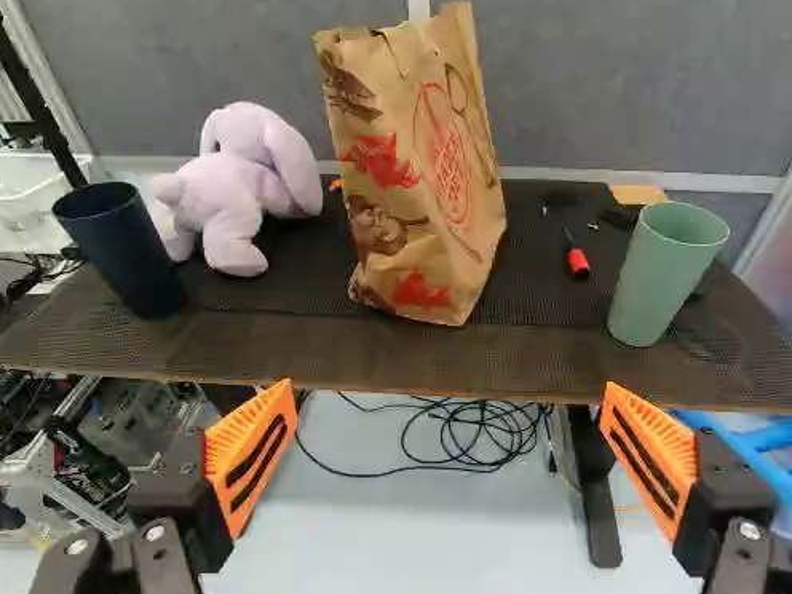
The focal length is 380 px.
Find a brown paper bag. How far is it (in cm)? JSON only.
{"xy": [430, 219], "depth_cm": 40.7}
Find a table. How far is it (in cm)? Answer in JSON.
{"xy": [545, 283], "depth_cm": 60.3}
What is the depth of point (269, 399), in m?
0.160
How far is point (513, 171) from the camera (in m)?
0.983
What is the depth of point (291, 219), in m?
0.750
